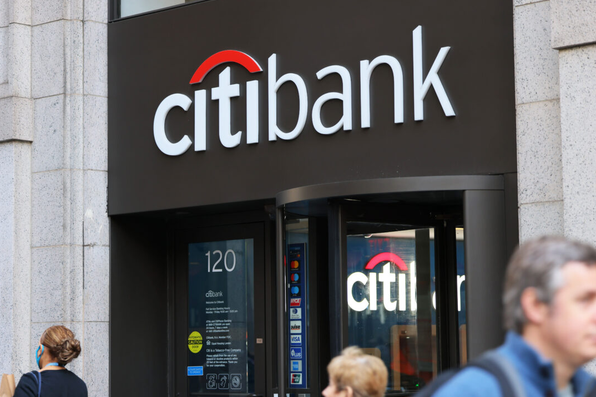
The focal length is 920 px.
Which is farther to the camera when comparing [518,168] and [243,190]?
[243,190]

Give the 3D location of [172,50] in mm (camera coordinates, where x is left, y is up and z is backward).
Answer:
(1115, 1312, -8197)

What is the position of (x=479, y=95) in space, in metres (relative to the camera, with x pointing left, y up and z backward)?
(-1.26, 0.71, -6.36)

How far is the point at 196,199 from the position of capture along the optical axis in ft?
25.9

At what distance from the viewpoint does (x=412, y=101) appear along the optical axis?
22.0ft

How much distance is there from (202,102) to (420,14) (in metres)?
2.14

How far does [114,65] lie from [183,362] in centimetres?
287

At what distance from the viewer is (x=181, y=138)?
26.3 feet

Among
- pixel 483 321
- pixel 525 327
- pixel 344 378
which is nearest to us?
pixel 525 327

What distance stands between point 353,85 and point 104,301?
123 inches

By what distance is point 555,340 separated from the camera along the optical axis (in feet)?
5.91

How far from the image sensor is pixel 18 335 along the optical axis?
8321 millimetres

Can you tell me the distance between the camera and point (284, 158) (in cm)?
735

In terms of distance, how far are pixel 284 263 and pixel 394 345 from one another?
39.5 inches

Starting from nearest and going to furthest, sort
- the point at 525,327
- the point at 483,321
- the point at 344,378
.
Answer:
1. the point at 525,327
2. the point at 344,378
3. the point at 483,321

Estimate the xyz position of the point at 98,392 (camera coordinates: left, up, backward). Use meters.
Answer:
(1.77, -1.73, -8.22)

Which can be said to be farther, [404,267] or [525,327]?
[404,267]

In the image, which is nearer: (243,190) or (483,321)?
(483,321)

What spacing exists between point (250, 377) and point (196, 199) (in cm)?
172

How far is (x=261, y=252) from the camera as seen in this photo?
326 inches

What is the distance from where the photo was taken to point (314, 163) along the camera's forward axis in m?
7.15

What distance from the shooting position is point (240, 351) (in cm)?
842

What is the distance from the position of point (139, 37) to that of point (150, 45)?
171 mm
